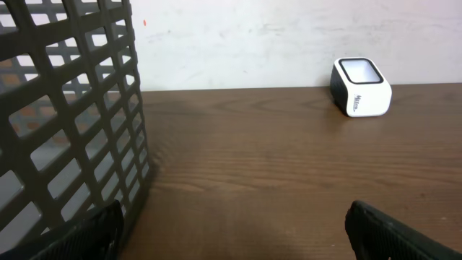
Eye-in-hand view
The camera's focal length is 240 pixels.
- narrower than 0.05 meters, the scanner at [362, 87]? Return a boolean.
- false
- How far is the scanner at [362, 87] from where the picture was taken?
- 43.8 centimeters
